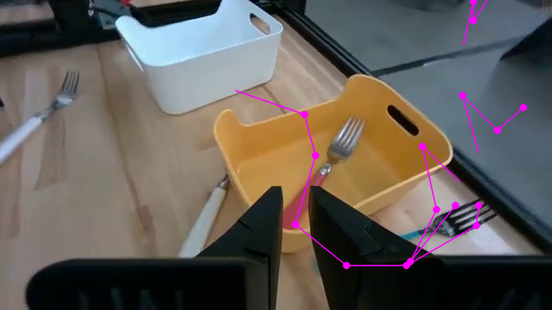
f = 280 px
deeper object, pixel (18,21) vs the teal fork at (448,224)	pixel (18,21)
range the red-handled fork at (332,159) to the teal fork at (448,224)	13.8cm
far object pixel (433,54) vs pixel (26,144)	pixel (433,54)
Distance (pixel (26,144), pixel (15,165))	3.2cm
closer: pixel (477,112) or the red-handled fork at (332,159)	the red-handled fork at (332,159)
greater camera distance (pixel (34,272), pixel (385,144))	pixel (385,144)
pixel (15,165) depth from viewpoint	30.4cm
